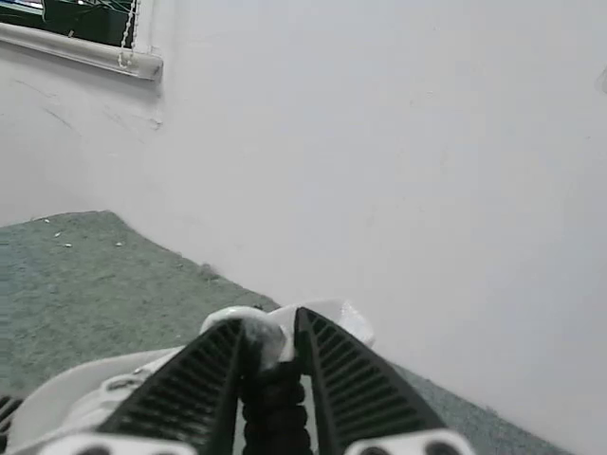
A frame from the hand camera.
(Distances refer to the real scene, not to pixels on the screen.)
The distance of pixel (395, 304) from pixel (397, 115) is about 24 centimeters.
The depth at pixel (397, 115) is 50 centimeters.
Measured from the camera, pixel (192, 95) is 66 centimeters away.
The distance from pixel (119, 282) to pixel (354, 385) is 59 centimeters.
